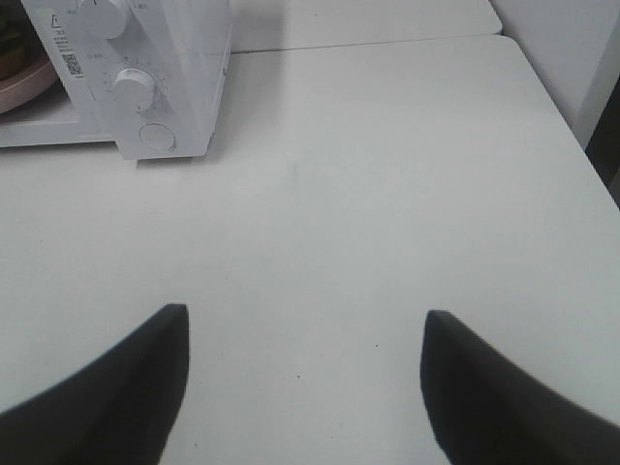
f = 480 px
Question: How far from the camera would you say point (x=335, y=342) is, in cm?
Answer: 38.9

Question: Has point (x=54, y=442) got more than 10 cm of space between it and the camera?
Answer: No.

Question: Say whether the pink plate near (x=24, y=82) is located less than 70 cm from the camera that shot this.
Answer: Yes.

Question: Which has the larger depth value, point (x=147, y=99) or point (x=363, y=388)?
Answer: point (x=147, y=99)

